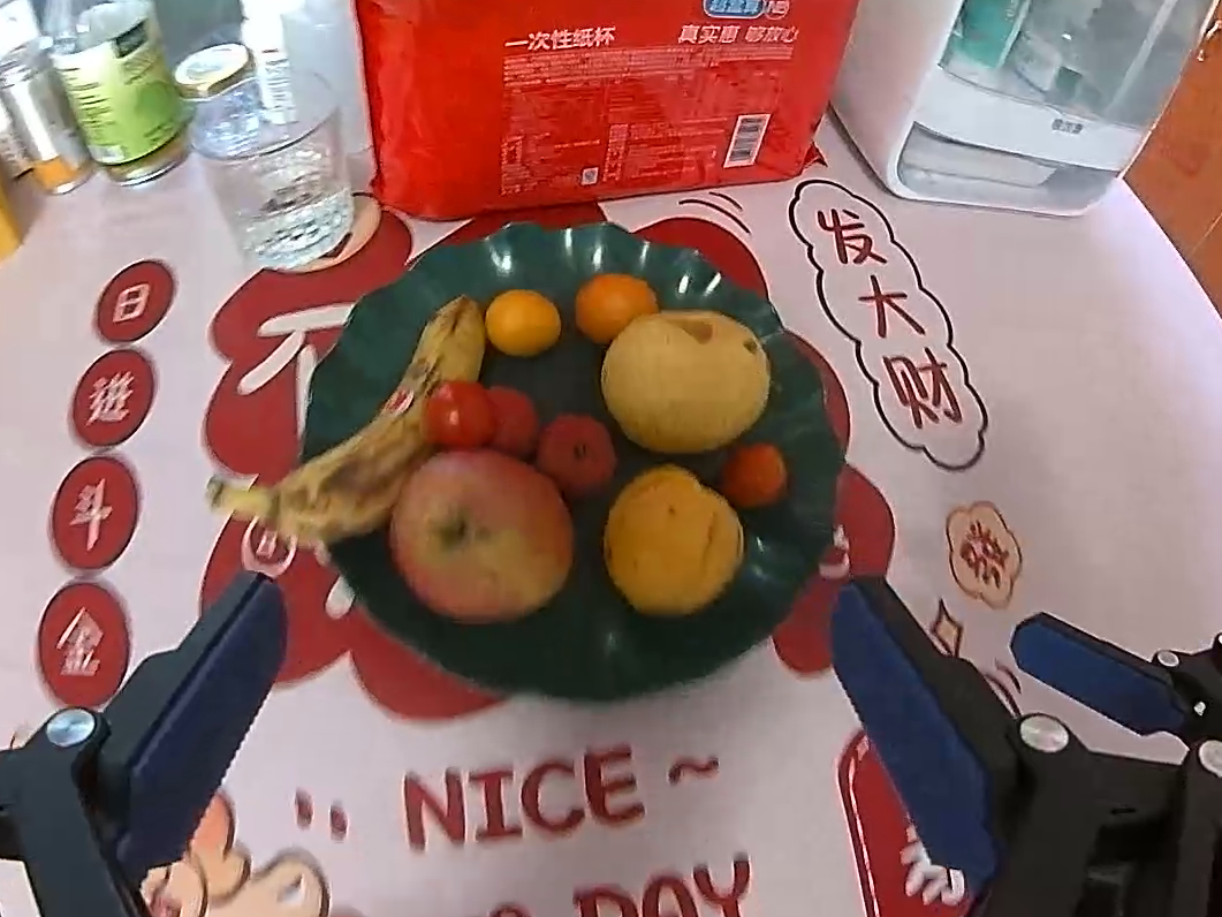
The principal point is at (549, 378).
Input: What is the position of the apple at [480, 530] expressed in the camera frame? Axes: x right, y down, z forward. Answer in centimeters.
Output: (-2.4, 4.9, 23.9)
